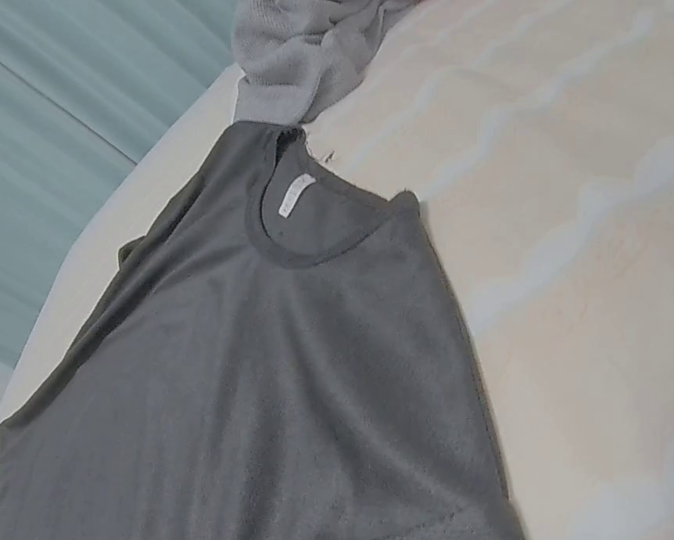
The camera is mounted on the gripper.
Prompt: how far is it the point at 317,477 to the point at 390,26
I need it in millimetres. Just the number.
Response: 418

Prompt: the point at 390,26 or the point at 26,266 nearer to camera
Response: point at 390,26

Prompt: Does the gap between the lens and the point at 418,487 exceed 80 millimetres?
Response: yep

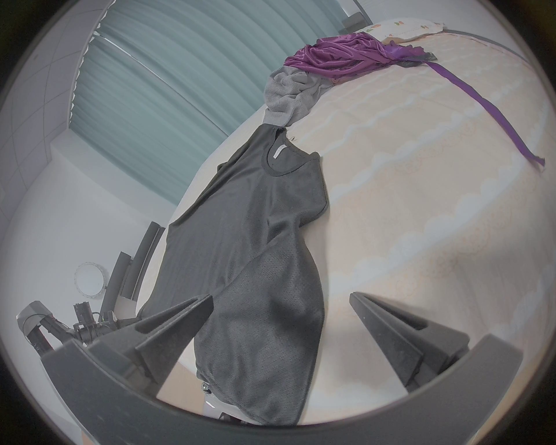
Prompt: how far is it the point at 297,200 to the point at 396,206
I need it in millimetres. Just the number.
Response: 96

Prompt: the point at 272,120 or the point at 362,312 nearer to camera
Response: point at 362,312

Prompt: Does the gap between the lens and the point at 341,329 exceed 50 millimetres?
Response: yep

